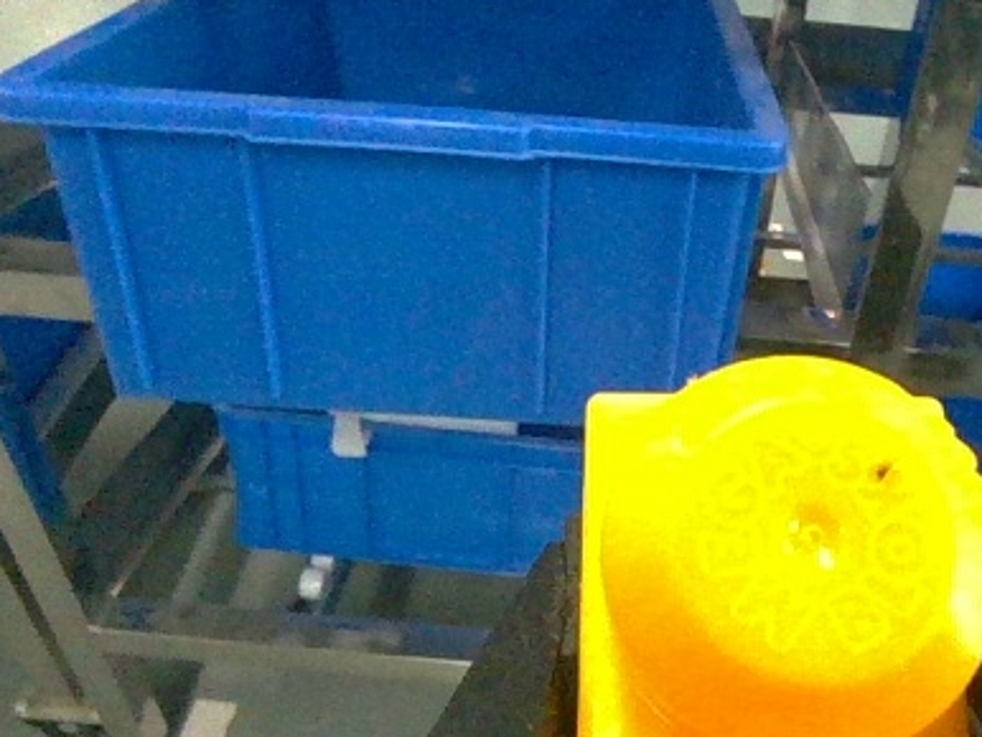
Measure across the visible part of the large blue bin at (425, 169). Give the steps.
Real size ≈ 33.1 cm
Edges: (49, 145), (762, 191)
Size in the image = √((762 - 49)² + (191 - 145)²) = 714 px
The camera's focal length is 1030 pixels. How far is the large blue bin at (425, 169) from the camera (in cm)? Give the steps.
Depth = focal length · real size / size in the image = 1030 · 33.1 / 714 = 47.7 cm
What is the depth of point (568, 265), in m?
0.502
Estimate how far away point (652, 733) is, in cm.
7.4
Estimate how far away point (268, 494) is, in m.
1.003
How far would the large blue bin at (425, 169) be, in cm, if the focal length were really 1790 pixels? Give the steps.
Depth = focal length · real size / size in the image = 1790 · 33.1 / 714 = 83.0 cm
